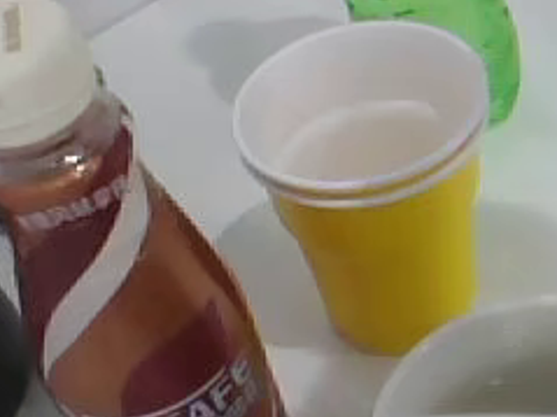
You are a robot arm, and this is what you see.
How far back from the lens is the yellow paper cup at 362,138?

0.355 m

